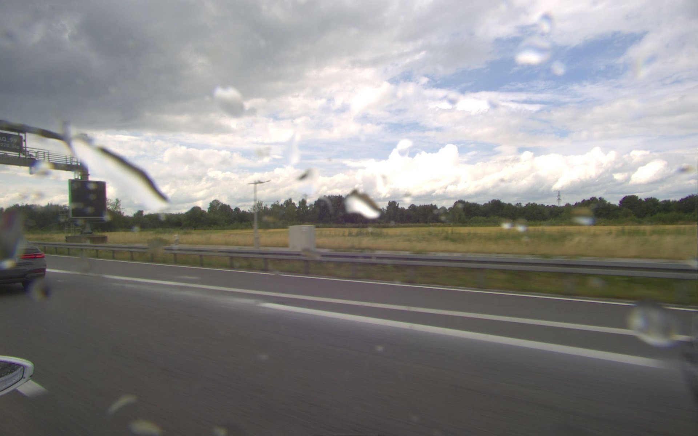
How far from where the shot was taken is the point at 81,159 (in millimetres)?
30107

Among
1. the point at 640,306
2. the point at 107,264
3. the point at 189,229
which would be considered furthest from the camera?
the point at 189,229

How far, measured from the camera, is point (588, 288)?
358 inches

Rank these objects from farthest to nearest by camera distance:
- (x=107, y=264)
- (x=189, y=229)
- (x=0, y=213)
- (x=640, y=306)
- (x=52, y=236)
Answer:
(x=189, y=229) → (x=107, y=264) → (x=52, y=236) → (x=0, y=213) → (x=640, y=306)

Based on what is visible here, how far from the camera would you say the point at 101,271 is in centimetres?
1338

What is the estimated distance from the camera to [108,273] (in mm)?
12827

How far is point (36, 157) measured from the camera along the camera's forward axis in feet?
89.3

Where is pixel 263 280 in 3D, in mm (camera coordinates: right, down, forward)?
(-2613, 1626, 10860)

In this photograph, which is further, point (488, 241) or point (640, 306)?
point (488, 241)

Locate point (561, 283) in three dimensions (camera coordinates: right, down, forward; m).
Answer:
(6.22, 1.66, 10.44)

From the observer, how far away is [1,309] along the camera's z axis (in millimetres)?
7607

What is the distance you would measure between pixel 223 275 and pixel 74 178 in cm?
2524

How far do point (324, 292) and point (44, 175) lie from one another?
30.3m

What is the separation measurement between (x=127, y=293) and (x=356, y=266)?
6.37 meters

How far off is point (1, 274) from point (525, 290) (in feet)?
40.1

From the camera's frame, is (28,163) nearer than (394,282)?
No

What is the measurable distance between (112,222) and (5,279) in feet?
88.2

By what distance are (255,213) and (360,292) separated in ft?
40.6

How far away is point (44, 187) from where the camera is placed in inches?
1078

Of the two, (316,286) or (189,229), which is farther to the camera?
(189,229)

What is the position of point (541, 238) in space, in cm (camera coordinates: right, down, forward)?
(1637, 117, 3044)

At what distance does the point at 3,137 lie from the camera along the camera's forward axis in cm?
2581

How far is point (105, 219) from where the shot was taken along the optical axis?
101 feet
